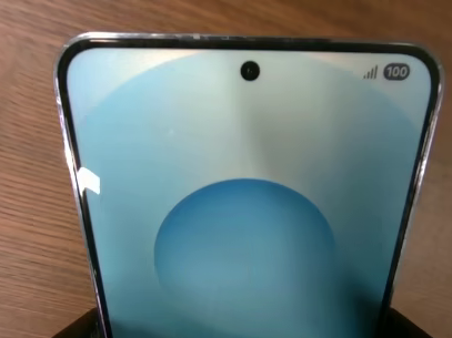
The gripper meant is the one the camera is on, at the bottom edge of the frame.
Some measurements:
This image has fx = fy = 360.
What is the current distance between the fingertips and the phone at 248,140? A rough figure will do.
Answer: 5 centimetres
